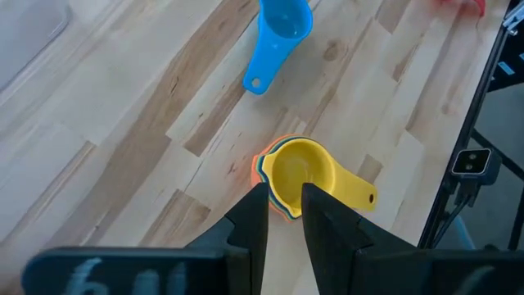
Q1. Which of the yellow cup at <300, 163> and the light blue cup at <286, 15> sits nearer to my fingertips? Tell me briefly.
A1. closer: the yellow cup

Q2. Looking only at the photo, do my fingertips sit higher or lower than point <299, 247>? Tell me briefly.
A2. The fingertips are higher in the photo.

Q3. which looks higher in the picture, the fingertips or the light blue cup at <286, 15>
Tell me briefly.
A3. The light blue cup at <286, 15> is higher in the picture.

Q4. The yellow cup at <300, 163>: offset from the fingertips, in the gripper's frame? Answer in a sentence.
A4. It's 0.029 m right, 0.056 m down and 0.167 m forward in the gripper's frame.

